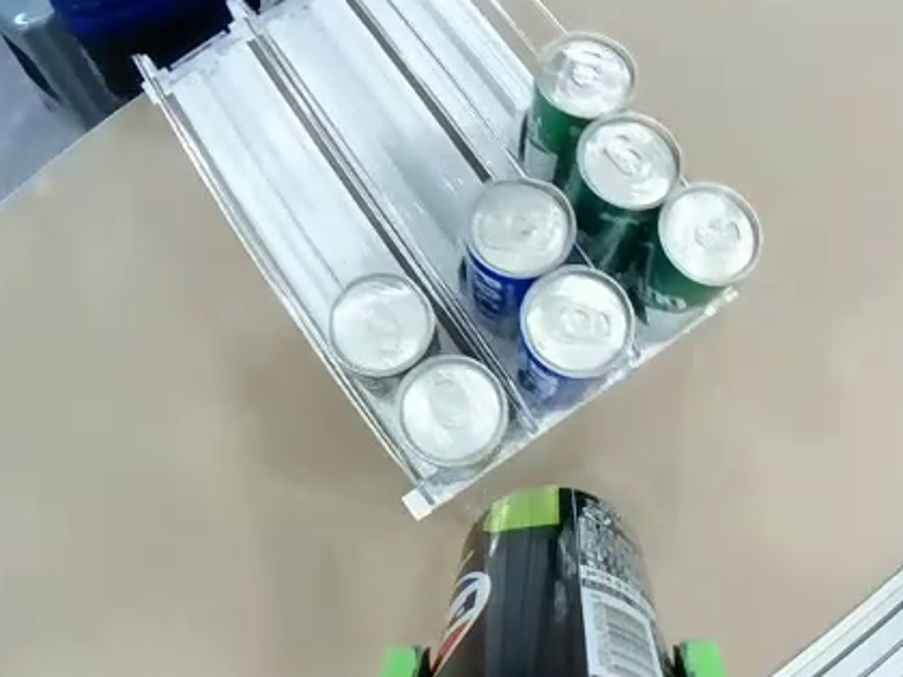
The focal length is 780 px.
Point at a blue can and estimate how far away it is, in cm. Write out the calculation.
Pixel: (521, 233)
Edges: (471, 220), (544, 273)
Size in pixels = sqrt((544 - 471)^2 + (273 - 220)^2) = 90 px
Physical size: about 4.3 cm
Depth = focal length * physical size / size in pixels = 780 * 4.3 / 90 = 37.3 cm
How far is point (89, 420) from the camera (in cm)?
45.8
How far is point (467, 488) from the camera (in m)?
0.479
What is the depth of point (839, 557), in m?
0.501
